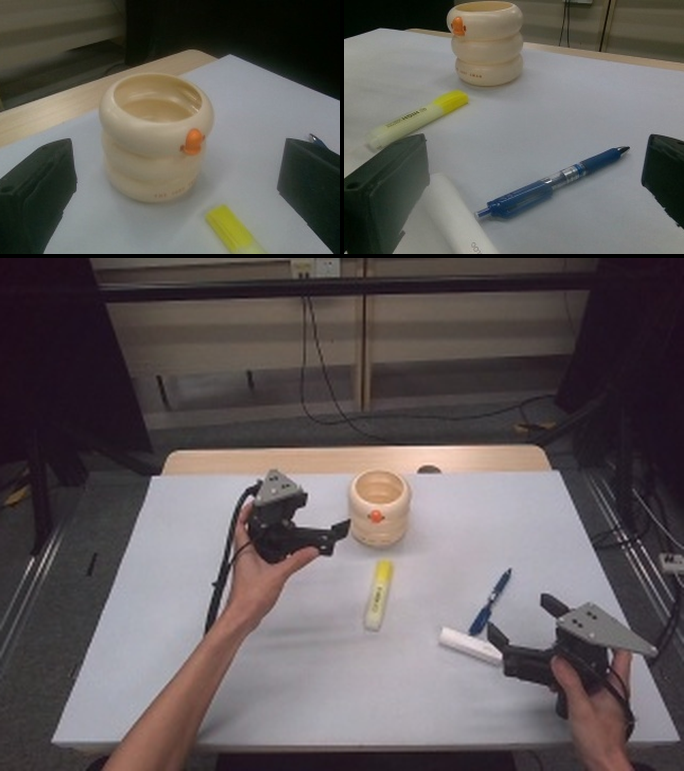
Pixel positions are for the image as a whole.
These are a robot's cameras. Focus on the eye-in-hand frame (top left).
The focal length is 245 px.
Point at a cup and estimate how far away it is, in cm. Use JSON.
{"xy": [158, 135], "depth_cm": 18.5}
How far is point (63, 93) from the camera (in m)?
0.418
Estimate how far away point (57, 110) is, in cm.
38.2
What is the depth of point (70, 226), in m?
0.221
